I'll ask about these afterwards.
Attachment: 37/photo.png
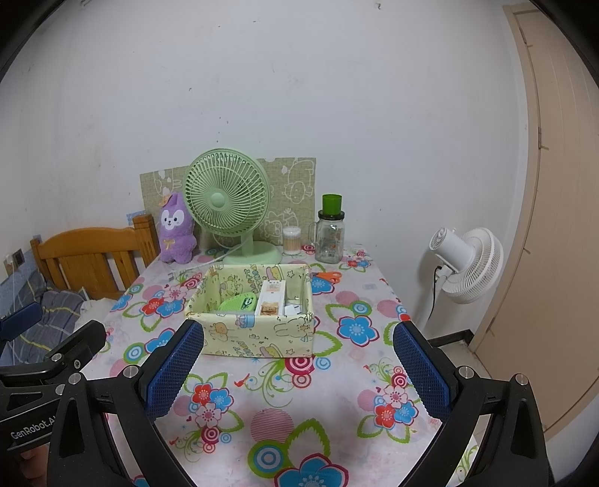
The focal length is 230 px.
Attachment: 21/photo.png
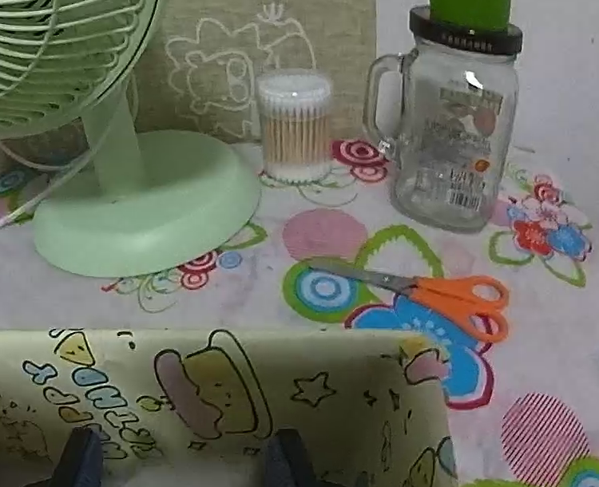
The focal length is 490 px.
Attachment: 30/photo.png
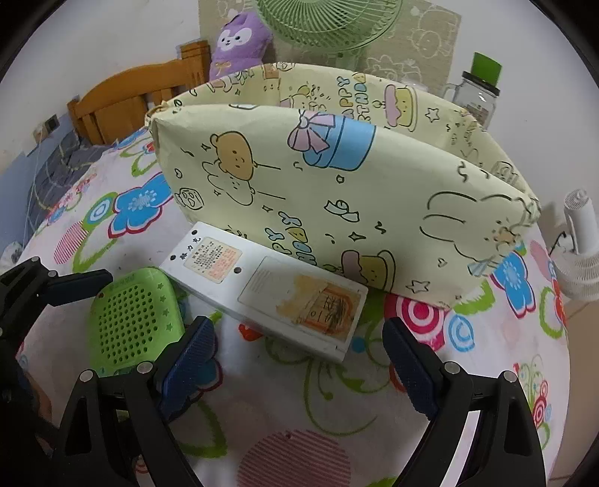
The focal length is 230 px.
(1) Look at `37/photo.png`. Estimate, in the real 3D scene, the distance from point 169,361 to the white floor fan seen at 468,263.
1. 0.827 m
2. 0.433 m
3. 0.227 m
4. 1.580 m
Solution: 1. 0.827 m
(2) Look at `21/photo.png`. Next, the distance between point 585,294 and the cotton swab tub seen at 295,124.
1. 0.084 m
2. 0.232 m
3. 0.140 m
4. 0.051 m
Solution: 2. 0.232 m
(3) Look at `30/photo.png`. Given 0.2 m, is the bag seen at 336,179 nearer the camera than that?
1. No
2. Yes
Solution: 2. Yes
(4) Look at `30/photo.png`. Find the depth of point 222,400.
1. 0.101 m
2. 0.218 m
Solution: 1. 0.101 m
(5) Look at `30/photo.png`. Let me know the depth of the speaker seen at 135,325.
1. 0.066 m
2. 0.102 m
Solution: 2. 0.102 m
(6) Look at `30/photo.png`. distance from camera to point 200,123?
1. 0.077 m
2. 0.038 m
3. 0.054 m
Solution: 1. 0.077 m
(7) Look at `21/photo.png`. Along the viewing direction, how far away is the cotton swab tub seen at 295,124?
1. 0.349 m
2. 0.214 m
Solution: 1. 0.349 m
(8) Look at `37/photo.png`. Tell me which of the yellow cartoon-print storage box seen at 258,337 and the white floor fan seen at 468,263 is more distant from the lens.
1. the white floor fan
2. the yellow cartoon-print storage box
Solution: 1. the white floor fan
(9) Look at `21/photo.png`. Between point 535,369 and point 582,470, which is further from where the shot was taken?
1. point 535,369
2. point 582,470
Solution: 1. point 535,369
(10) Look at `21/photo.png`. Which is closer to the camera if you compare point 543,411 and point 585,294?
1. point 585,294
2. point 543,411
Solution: 2. point 543,411
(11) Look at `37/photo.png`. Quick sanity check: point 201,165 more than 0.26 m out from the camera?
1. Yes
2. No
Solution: 1. Yes
